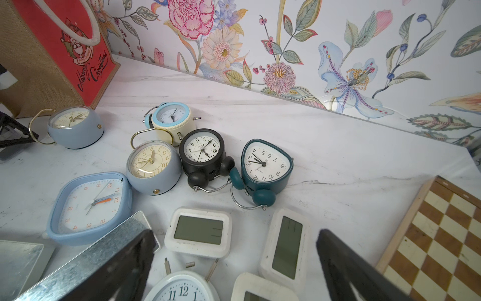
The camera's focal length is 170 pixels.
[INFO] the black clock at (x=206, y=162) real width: 80 mm
